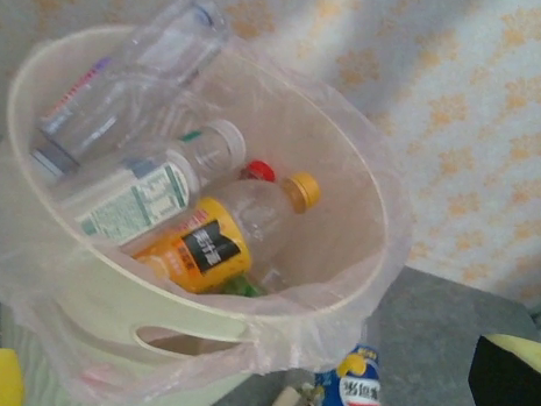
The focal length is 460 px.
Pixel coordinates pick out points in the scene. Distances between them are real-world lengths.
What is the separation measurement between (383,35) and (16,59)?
0.43 meters

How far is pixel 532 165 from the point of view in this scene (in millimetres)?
684

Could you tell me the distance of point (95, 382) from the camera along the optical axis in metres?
0.23

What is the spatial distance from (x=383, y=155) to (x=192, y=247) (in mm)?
171

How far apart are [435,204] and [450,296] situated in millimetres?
205

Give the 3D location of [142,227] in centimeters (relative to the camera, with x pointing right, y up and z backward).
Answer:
(-7.7, -1.5, -26.9)

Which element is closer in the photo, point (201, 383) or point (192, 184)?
point (201, 383)

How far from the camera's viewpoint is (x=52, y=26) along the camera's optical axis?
49.6 cm

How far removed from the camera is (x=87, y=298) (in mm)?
222

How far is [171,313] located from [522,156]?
62.2cm

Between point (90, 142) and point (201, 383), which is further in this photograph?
point (90, 142)

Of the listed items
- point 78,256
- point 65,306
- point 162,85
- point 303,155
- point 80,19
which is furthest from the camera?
point 80,19

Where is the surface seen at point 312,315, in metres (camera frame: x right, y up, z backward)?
(0.021, -0.058, -0.238)

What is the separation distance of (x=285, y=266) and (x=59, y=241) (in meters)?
0.23

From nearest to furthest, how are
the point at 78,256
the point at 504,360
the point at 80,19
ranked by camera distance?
the point at 504,360
the point at 78,256
the point at 80,19

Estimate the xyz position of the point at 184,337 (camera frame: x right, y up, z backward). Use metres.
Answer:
(-0.046, -0.072, -0.242)

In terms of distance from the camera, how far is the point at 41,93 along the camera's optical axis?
28.6 centimetres

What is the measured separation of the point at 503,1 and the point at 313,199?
1.139 ft

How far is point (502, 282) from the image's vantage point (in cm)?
88.4

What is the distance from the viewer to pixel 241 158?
345 mm

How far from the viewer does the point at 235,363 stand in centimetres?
24.1

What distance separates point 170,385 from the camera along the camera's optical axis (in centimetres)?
23.7

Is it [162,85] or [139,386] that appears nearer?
[139,386]
